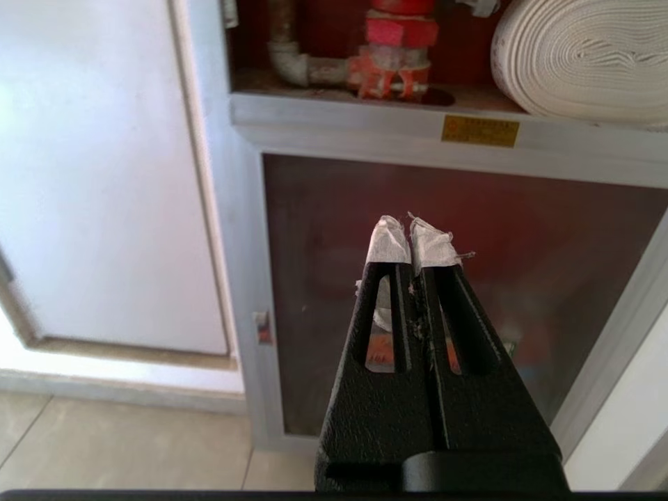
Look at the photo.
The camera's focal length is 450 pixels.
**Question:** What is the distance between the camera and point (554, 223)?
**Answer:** roughly 23.0 inches

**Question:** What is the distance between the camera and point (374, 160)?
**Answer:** roughly 22.1 inches

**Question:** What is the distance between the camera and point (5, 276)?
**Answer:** roughly 44.1 inches

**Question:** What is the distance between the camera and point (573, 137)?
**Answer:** roughly 20.0 inches

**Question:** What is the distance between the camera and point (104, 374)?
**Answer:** roughly 49.7 inches

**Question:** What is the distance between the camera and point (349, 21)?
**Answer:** roughly 23.8 inches

